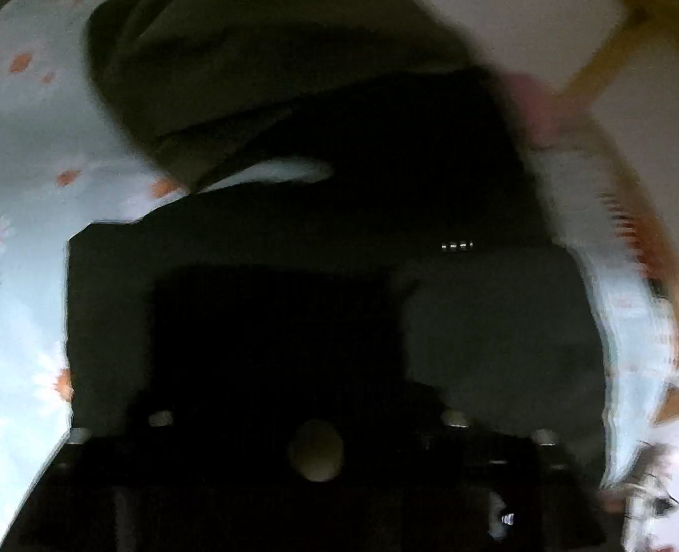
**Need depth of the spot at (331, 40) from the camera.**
In camera coordinates, the spot at (331, 40) has a depth of 17.9 centimetres.

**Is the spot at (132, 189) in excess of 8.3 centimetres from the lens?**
Yes

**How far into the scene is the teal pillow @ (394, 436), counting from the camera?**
I don't see any teal pillow in this image.

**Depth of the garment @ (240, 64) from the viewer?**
By my estimate, the garment @ (240, 64) is 16.7 centimetres from the camera.

